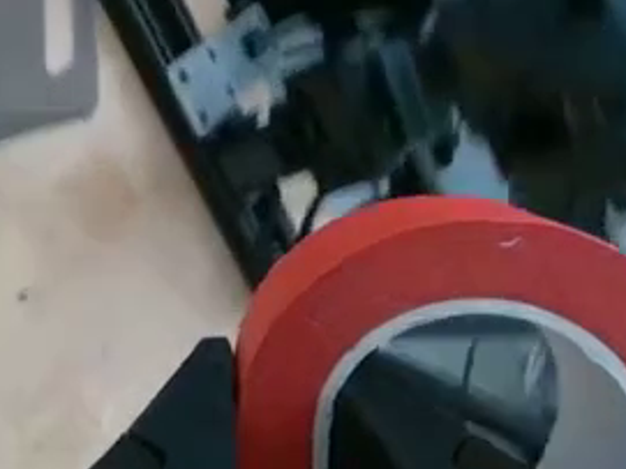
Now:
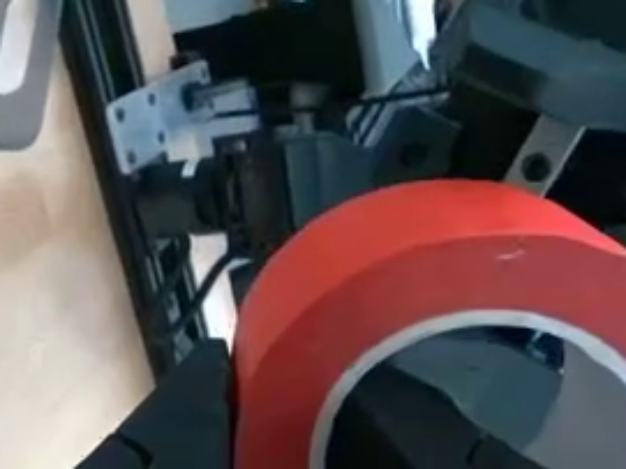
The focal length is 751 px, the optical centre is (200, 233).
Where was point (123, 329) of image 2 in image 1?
[229, 288]
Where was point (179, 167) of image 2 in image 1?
[253, 117]
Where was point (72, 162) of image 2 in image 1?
[144, 132]
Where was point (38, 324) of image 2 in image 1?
[143, 296]
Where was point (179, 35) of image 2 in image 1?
out of view
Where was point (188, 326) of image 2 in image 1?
hidden
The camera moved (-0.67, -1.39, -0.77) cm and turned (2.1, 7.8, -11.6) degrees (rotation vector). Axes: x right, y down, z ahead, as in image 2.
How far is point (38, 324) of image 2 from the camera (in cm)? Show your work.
Same point in image 1: (143, 296)
Lens distortion: small
Without the rotation = (143, 296) rotated by (-2.1, -7.8, 11.6) degrees = (24, 302)
Disparity in y = 302 - 324 = -22 px
Pixels from centre = 302 - 233 = 69 px
Depth = (focal length * move down - pixels from centre * move ahead) / disparity = (751 * (-1.39) - 69 * (-0.77)) / (-22) = (-1043.89 - (-53.13)) / (-22) = -990.76 / (-22) = 45.0 cm
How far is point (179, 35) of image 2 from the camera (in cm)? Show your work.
Same point in image 1: out of view, so can't triangulate
Depth ≈ 82.6 cm
